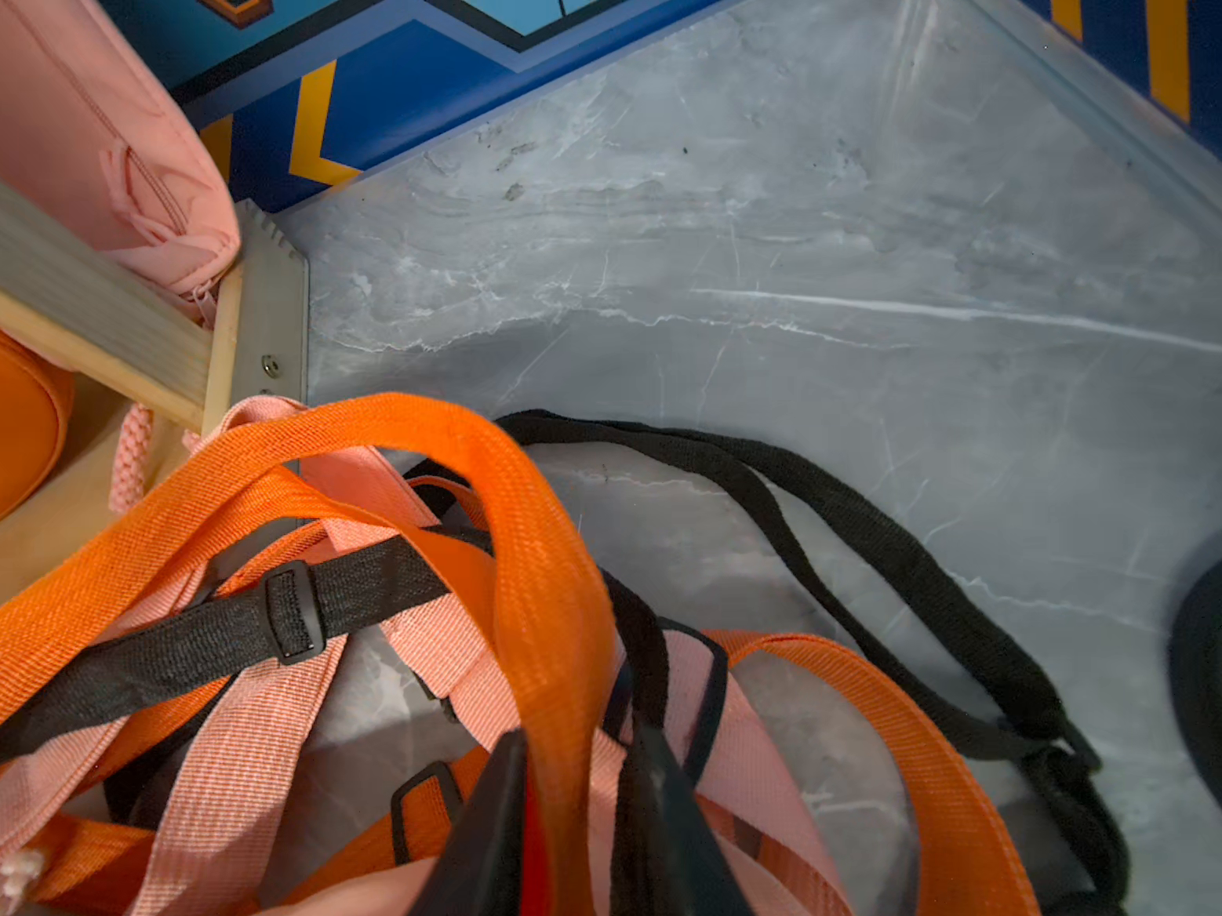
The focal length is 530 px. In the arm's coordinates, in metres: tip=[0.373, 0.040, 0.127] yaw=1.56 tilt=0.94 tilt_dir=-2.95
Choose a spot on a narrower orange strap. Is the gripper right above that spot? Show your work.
Narrower orange strap: at (975, 884)
Going straight down, the gripper lands at: (583, 760)
Gap right in the image ≈ 0.083 m
Gap up in the image ≈ -0.028 m
Image right, in the arm's axes = (cos(yaw), sin(yaw)) = (cos(1.56), sin(1.56)) = (0.011, 1.000)
Image up, in the arm's axes = (-sin(yaw), cos(yaw)) = (-1.000, 0.011)
Move = gap right × image right + gap up × image up = 0.083 × (0.011, 1.000) + (-0.028) × (-1.000, 0.011) = (0.029, 0.083) m
Target = tip + move = (0.373, 0.040) + (0.029, 0.083) = (0.402, 0.123) m
Distance to move = √(0.029² + 0.083²) = 0.088 m
Lined up (within 0.02 m)? 0.088 ≥ 0.02, so no
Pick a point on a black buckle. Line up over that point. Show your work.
Black buckle: at (295, 566)
Going straight down, the gripper lands at: (583, 760)
Gap right in the image ≈ -0.115 m
Gap up in the image ≈ 0.052 m
Image right, in the arm's axes = (cos(yaw), sin(yaw)) = (cos(1.56), sin(1.56)) = (0.011, 1.000)
Image up, in the arm's axes = (-sin(yaw), cos(yaw)) = (-1.000, 0.011)
Move = gap right × image right + gap up × image up = -0.115 × (0.011, 1.000) + 0.052 × (-1.000, 0.011) = (-0.053, -0.114) m
Target = tip + move = (0.373, 0.040) + (-0.053, -0.114) = (0.320, -0.074) m
Distance to move = √((-0.053)² + (-0.114)²) = 0.126 m
Lined up already (within 0.02 m)? 0.126 ≥ 0.02, so no
